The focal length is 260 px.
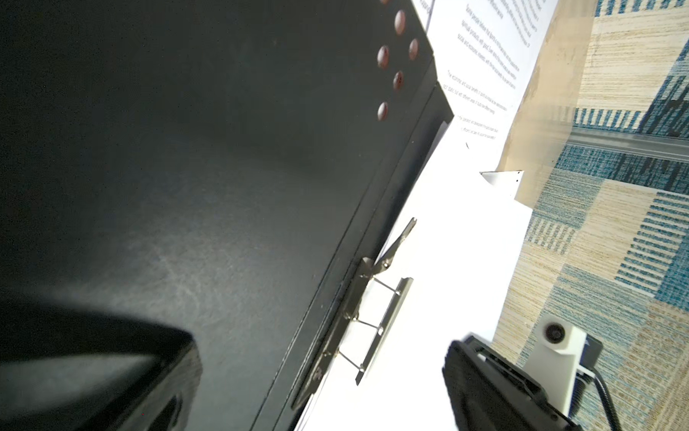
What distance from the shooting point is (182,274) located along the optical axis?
76mm

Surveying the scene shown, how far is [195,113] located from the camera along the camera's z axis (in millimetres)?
64

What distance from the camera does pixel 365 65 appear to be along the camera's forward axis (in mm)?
98

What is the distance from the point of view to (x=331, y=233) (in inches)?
4.73

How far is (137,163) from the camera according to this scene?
58 millimetres

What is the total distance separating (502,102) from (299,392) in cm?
24.8

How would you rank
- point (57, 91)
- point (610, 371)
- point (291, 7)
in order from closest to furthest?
point (57, 91) → point (291, 7) → point (610, 371)

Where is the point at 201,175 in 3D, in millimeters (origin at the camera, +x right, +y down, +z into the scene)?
(-41, -11, 70)

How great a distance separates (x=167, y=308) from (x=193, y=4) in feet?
0.255

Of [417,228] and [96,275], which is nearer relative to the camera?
[96,275]

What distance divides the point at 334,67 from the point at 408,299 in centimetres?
16.4

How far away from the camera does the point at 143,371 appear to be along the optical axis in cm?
7.7

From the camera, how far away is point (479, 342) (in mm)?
319

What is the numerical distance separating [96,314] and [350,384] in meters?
0.163

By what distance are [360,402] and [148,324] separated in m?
0.178

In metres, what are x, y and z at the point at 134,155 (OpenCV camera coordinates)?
(-0.051, -0.014, 0.057)

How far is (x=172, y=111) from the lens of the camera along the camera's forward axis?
60 millimetres

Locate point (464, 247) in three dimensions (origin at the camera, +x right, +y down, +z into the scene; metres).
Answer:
(0.108, 0.027, 0.242)

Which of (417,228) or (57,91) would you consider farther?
(417,228)

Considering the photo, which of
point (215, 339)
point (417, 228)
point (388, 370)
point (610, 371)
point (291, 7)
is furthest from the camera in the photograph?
point (610, 371)

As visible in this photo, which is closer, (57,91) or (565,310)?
(57,91)

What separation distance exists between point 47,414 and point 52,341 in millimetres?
21

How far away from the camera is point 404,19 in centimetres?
10.4
